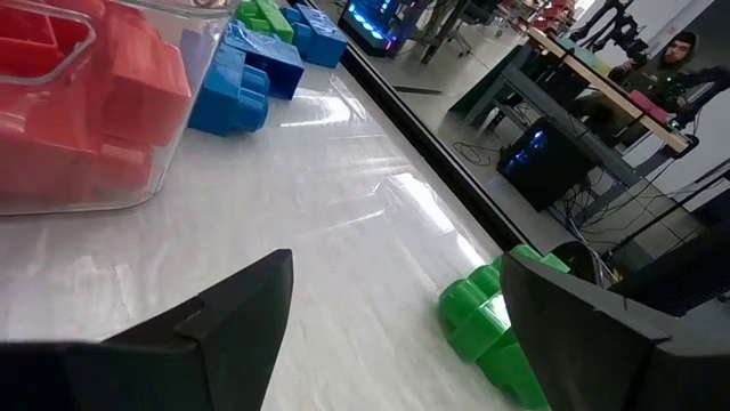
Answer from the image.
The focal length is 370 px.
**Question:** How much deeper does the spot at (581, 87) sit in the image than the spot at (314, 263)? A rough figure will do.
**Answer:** 248 centimeters

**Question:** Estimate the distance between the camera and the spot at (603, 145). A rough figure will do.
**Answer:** 254 centimeters

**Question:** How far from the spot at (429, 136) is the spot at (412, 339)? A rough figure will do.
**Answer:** 22 centimeters

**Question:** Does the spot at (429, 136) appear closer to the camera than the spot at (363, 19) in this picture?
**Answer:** yep

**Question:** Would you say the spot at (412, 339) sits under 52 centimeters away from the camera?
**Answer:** yep

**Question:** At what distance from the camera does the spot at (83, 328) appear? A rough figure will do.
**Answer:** 14 centimeters

